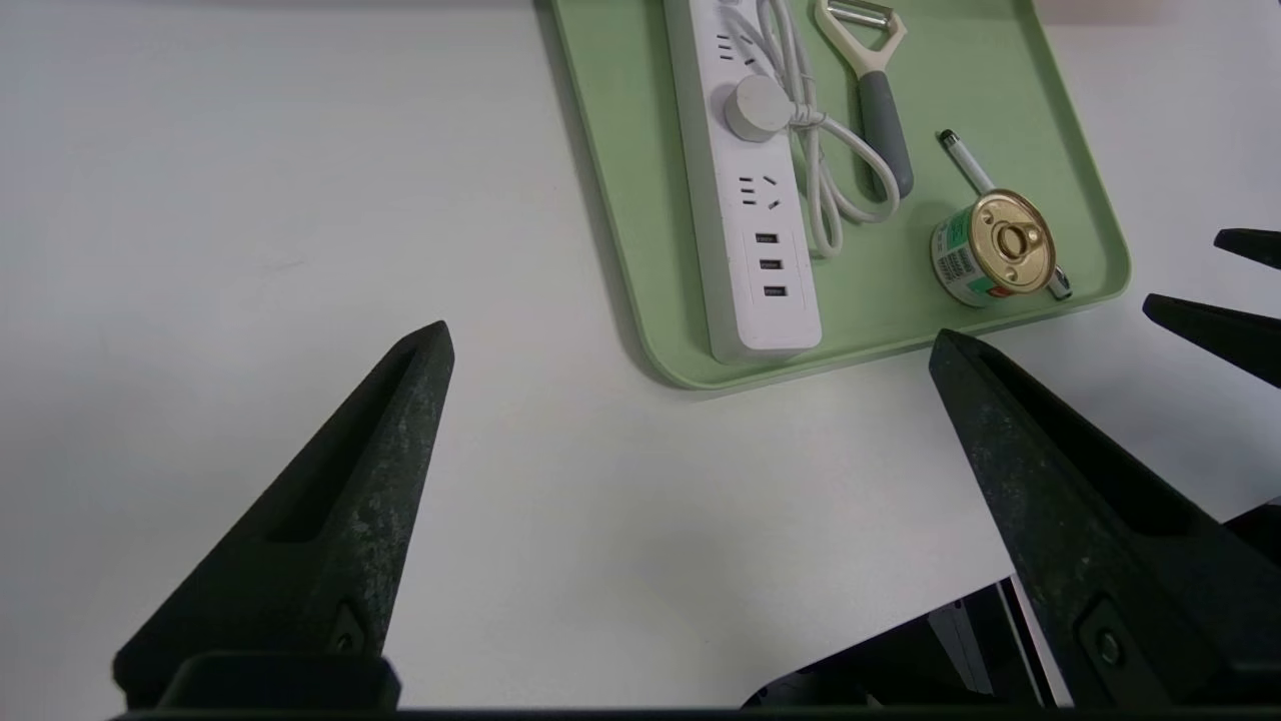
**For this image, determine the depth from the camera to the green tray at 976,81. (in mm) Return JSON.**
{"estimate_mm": 456}

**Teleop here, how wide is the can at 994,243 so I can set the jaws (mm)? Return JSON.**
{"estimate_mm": 73}

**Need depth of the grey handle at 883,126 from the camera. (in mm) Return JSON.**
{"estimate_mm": 388}

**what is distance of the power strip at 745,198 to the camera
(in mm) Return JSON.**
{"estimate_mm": 324}

